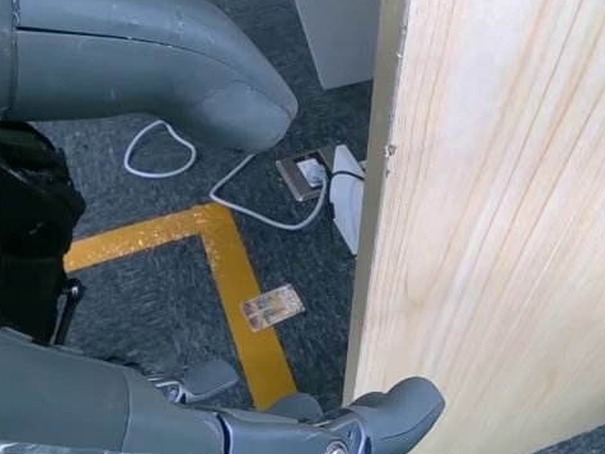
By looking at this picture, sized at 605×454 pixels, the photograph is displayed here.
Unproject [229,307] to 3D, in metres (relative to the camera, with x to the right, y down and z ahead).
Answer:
(-0.112, 0.123, 0.833)

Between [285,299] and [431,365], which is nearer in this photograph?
[431,365]

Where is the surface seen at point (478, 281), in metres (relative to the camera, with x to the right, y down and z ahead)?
(0.088, 0.028, 0.275)

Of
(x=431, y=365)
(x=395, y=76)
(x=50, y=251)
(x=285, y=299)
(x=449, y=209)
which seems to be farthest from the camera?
(x=285, y=299)

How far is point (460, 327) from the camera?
1.018 feet

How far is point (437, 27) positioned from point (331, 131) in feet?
3.027

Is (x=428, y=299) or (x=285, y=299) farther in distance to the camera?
(x=285, y=299)

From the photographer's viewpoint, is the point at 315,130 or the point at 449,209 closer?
the point at 449,209

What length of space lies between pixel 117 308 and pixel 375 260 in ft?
2.229

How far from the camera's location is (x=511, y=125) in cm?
19.6

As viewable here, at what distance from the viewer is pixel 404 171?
19.4 cm

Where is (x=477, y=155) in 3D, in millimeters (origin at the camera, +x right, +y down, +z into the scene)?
(64, -26, 202)

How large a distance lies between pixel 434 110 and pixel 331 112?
0.942 metres

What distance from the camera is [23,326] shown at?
1.570 feet

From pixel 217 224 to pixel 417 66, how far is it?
0.785 meters

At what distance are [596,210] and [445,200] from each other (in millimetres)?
99

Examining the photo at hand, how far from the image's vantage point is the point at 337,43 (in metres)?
1.101

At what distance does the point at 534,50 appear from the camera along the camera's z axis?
0.570 feet

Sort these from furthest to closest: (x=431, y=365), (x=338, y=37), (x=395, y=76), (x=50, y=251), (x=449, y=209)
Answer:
1. (x=338, y=37)
2. (x=50, y=251)
3. (x=431, y=365)
4. (x=449, y=209)
5. (x=395, y=76)

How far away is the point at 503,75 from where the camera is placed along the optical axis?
0.177m

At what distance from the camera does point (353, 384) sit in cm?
31.7

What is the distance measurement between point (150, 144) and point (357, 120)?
1.315 feet

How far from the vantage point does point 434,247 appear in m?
0.237
